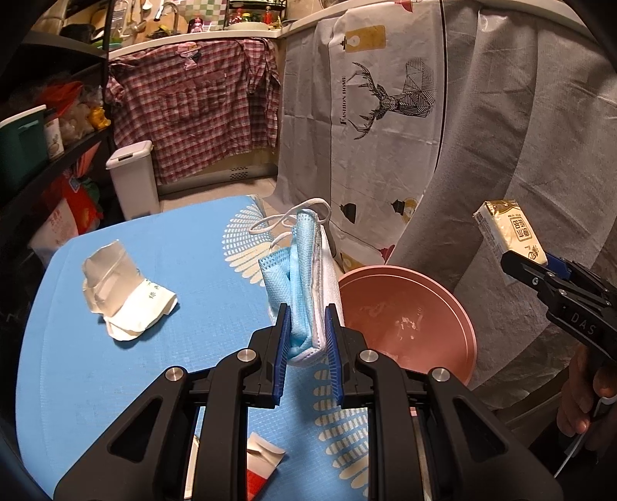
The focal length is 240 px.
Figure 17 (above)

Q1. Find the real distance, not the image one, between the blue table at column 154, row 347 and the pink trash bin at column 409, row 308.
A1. approximately 41.0cm

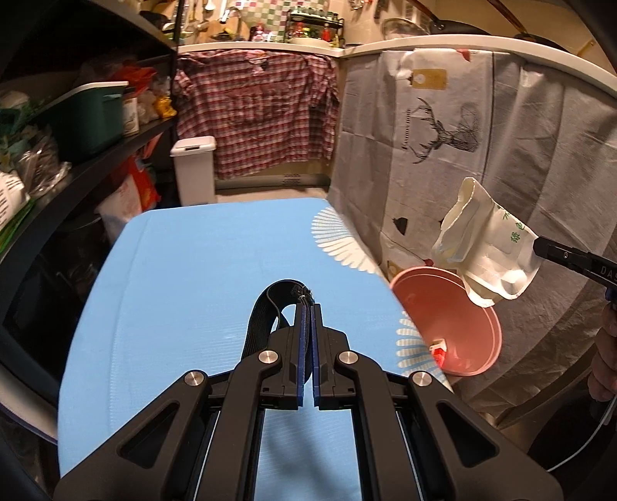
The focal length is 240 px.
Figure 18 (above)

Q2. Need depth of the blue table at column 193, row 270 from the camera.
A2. approximately 33.0cm

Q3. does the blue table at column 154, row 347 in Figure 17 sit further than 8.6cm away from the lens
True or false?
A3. true

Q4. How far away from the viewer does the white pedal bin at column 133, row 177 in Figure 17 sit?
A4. approximately 71.9cm

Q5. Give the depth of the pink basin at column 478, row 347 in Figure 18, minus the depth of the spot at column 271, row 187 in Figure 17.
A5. -86.2cm

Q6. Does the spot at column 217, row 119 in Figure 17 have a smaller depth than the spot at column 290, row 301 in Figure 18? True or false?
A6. false

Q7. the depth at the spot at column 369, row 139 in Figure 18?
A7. approximately 82.3cm

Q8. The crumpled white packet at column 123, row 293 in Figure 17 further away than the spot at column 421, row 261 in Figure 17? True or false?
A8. false

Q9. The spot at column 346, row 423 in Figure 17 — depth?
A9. approximately 16.9cm

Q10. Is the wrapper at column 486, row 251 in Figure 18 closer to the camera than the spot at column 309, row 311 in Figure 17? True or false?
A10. false

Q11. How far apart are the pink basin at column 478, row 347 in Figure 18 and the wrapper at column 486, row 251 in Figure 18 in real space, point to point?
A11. approximately 29.7cm

